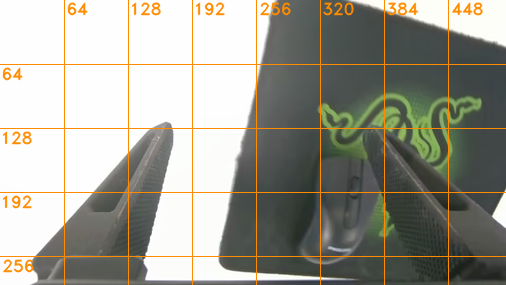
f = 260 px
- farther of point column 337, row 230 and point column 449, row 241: point column 337, row 230
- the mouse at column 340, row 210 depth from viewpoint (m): 0.203
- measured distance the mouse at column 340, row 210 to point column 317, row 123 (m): 0.072
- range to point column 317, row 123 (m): 0.215
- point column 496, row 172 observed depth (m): 0.253
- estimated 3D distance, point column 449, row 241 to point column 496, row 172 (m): 0.267
